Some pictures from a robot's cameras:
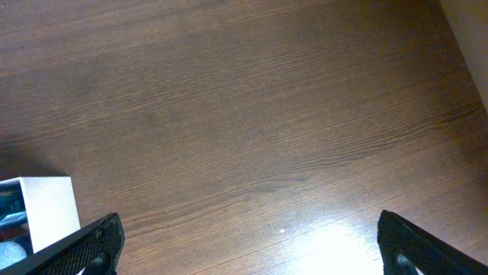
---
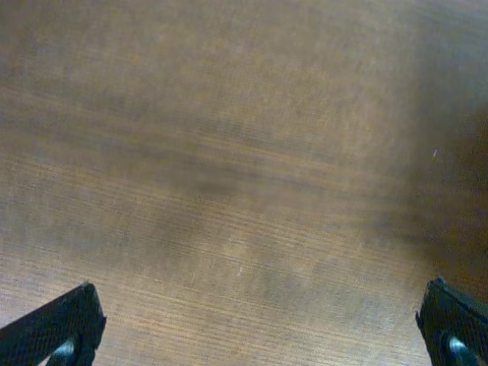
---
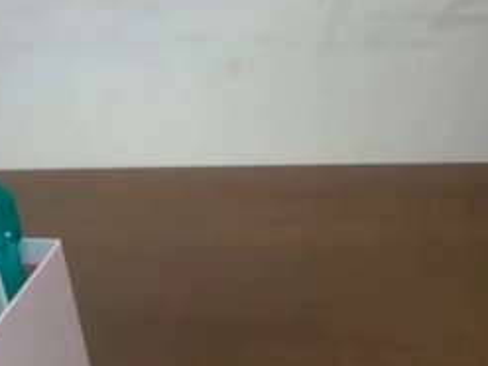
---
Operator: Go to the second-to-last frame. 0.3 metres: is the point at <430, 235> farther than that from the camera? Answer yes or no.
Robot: No.
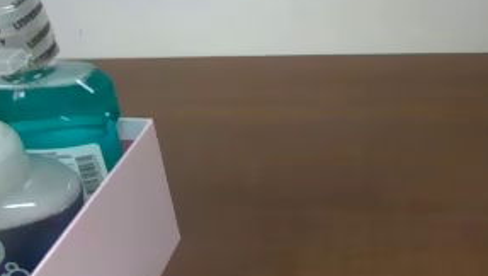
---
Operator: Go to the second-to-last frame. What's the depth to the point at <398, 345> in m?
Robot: 0.374 metres.
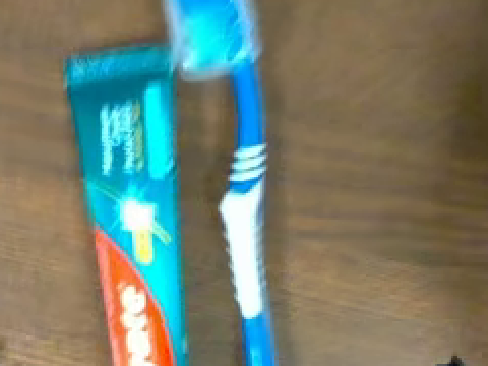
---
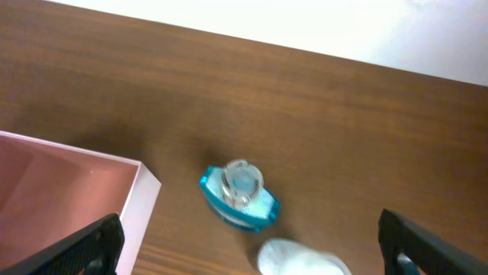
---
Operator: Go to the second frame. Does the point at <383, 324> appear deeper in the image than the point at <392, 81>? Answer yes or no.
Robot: No.
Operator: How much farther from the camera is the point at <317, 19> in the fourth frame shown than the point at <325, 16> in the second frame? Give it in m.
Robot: 0.374 metres.
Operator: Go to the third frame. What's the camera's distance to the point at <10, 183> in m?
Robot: 0.624 metres.
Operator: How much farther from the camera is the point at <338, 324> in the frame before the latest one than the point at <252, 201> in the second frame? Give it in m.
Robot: 0.034 metres.
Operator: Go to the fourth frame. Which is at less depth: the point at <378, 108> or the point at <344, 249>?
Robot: The point at <344, 249>.
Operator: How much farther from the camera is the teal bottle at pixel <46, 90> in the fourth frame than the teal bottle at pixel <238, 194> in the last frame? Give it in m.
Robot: 0.104 metres.
